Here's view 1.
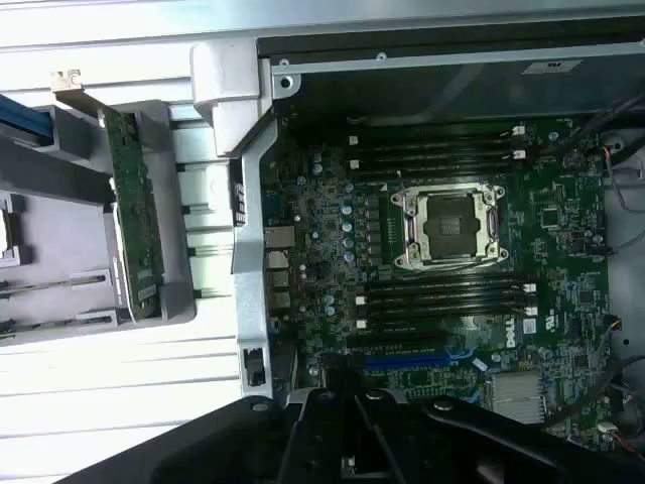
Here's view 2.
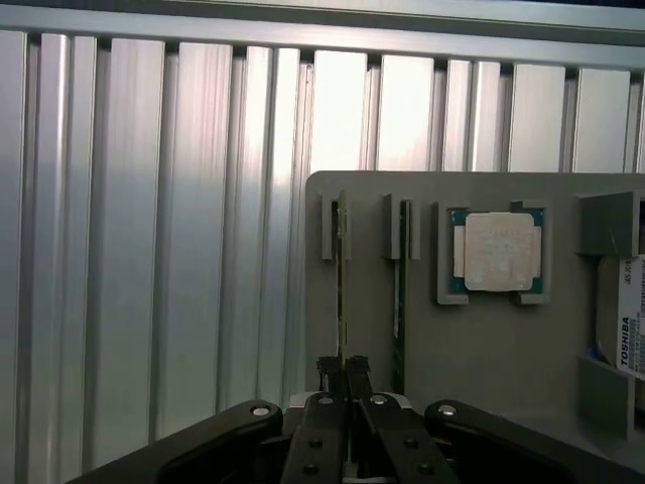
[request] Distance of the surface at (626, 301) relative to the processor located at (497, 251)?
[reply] 68 millimetres
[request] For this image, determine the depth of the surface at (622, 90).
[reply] 237 millimetres
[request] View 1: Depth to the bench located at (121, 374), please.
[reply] 371 millimetres
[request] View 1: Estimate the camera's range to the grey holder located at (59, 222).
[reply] 360 millimetres
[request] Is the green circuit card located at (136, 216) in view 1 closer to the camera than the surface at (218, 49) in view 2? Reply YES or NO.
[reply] NO
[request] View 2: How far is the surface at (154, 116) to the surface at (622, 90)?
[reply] 281 millimetres
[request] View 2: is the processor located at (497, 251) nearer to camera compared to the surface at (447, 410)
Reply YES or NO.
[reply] NO
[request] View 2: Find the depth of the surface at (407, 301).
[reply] 206 millimetres
